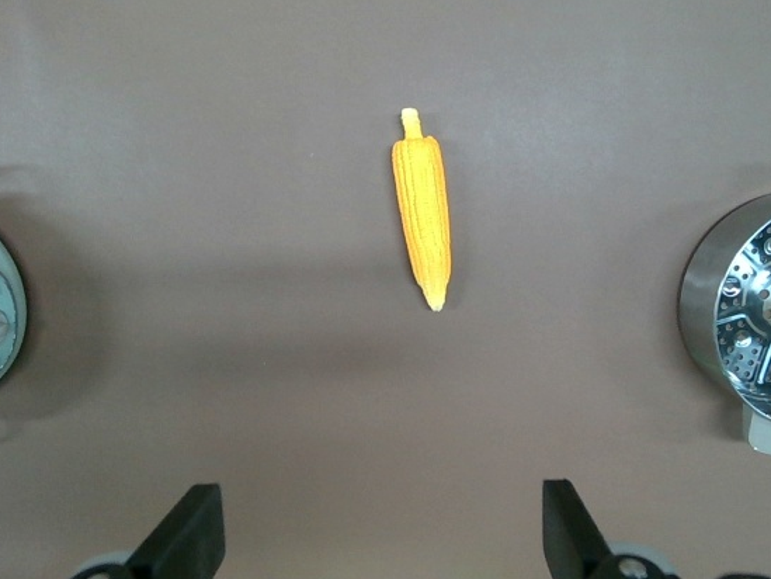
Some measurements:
In this wrist-cam shot, is the corn right of the fingers? True or false? -> true
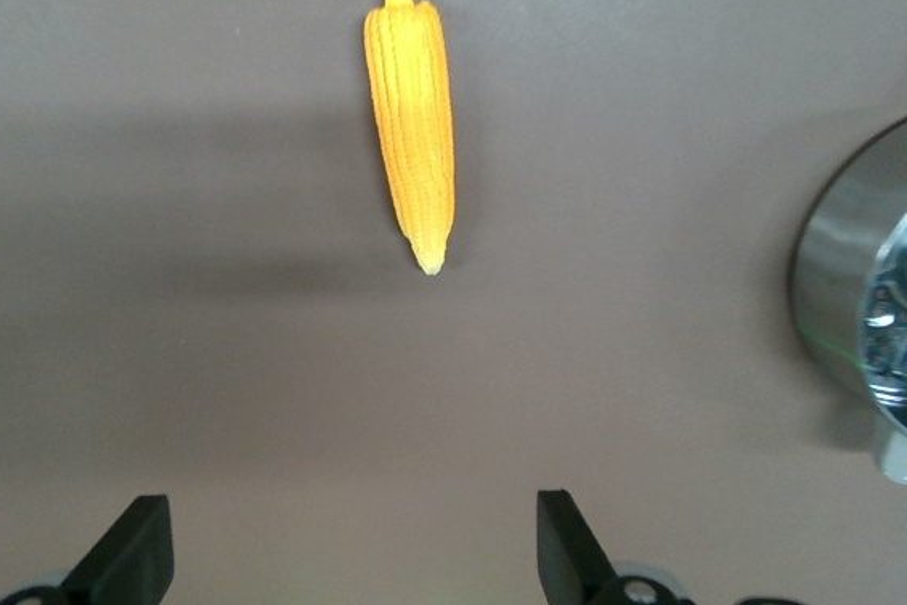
In this wrist-cam shot, is the corn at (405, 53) right of the fingers? True or false? -> true
